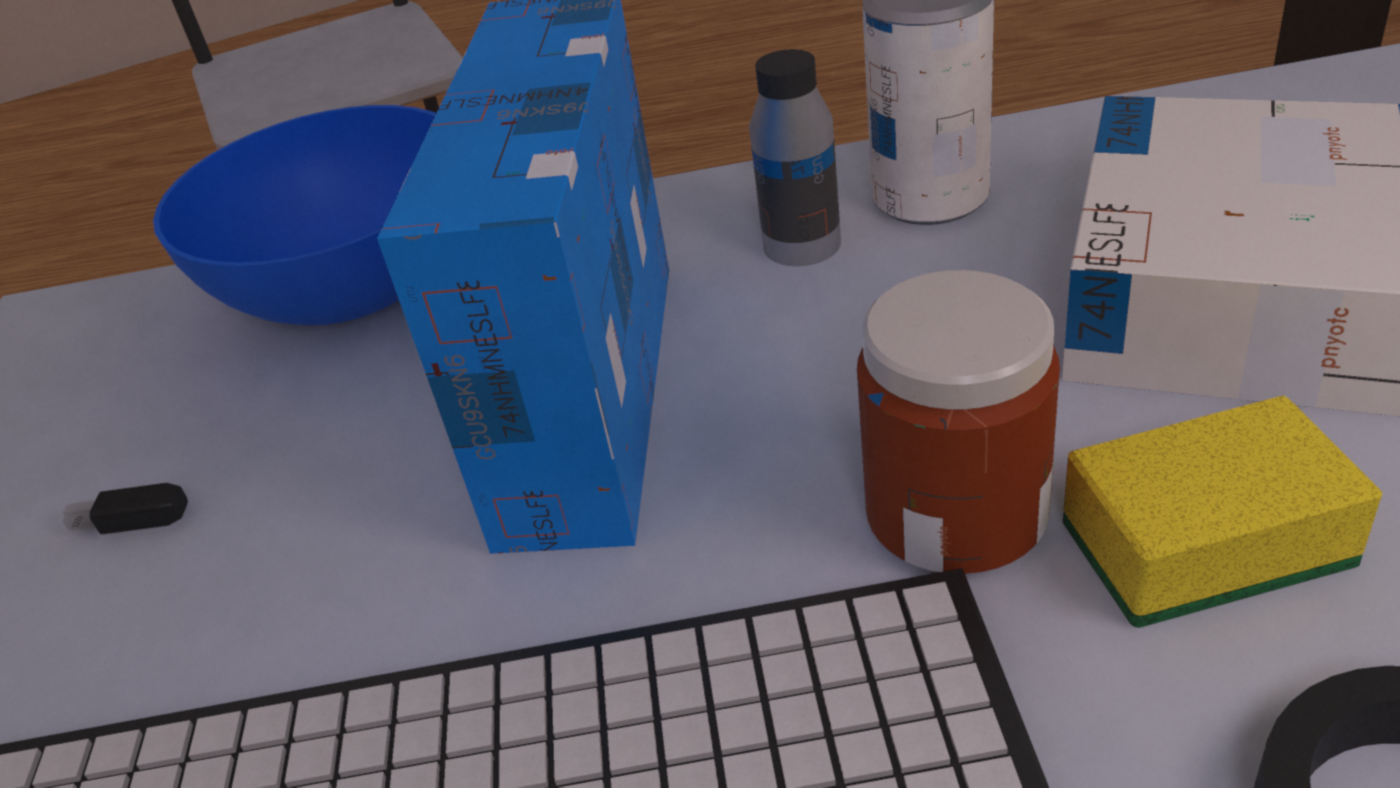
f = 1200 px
The photo places the box at 538,275 at a depth of 42cm.
Of the bowl at 296,213 and the jar at 958,419, nearest the camera position is the jar.
The distance from the camera to the bottle at 794,161 minus the distance to the spot at 142,622 comes out to 10cm.
